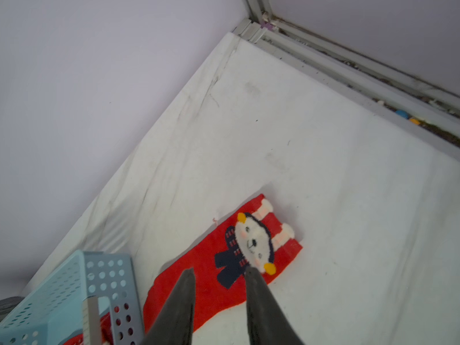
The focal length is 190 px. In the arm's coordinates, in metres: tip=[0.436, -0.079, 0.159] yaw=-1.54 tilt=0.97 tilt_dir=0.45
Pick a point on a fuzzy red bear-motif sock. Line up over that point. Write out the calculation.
Fuzzy red bear-motif sock: at (251, 240)
Where the gripper would land: (285, 266)
Error right in the picture ≈ -0.035 m
Error up in the picture ≈ 0.025 m
Picture right, in the arm's axes = (cos(yaw), sin(yaw)) = (cos(-1.54), sin(-1.54)) = (0.031, -1.000)
Picture up, in the arm's axes = (-sin(yaw), cos(yaw)) = (1.000, 0.031)
Move = error right × picture right + error up × picture up = -0.035 × (0.031, -1.000) + 0.025 × (1.000, 0.031) = (0.024, 0.036) m
Goal = tip + move = (0.436, -0.079) + (0.024, 0.036) = (0.460, -0.043) m
Distance to move = √(0.024² + 0.036²) = 0.043 m
Already lined up (within 0.02 m)? 0.043 ≥ 0.02, so no
